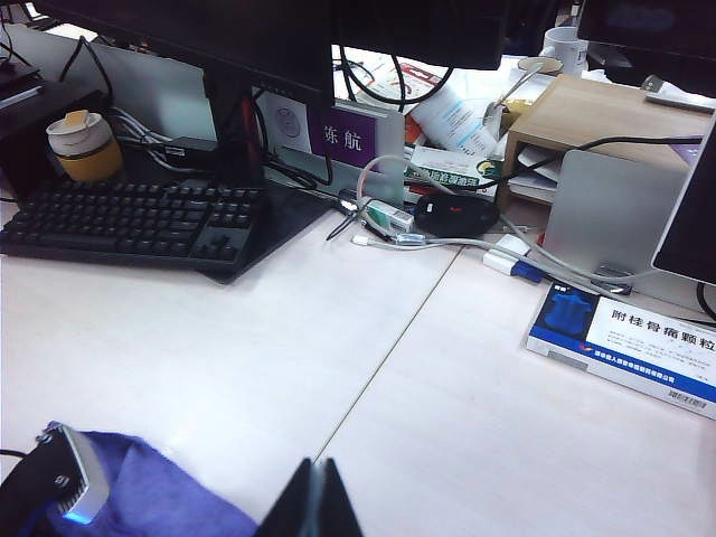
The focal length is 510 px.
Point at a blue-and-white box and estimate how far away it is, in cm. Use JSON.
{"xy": [657, 355], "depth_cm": 51.5}
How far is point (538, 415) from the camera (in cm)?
49.4
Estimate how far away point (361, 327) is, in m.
0.589
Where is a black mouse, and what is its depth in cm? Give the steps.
Position in the image: (443, 215)
Endpoints: (415, 212), (495, 220)
Size in pixels = √((495 - 415)² + (220 - 212)²) = 80 px
Actual size ≈ 10.5 cm
Distance = focal length × actual size / size in pixels = 510 × 10.5 / 80 = 66.9 cm
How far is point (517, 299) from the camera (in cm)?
61.1
